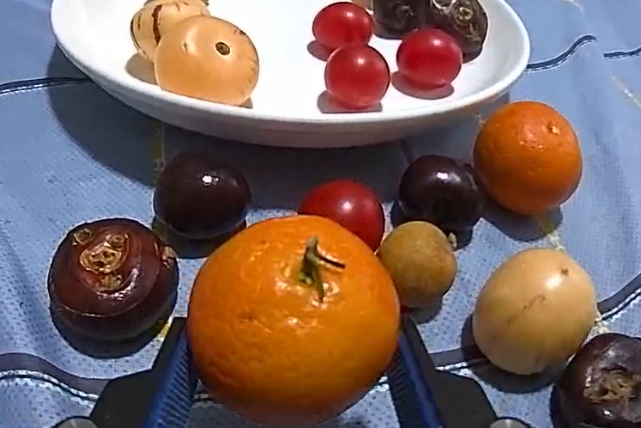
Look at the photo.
1. Reading the photo row by row from the bottom, which of the dark fruit at (201, 192) or the orange at (291, 304) would you reach first?
[A] the orange
[B] the dark fruit
A
2. Suppose the orange at (291, 304) and the dark fruit at (201, 192) were aligned directly in front of the lens, one behind the other. Which would be hidden, the orange at (291, 304) or the dark fruit at (201, 192)?
[A] the dark fruit
[B] the orange
A
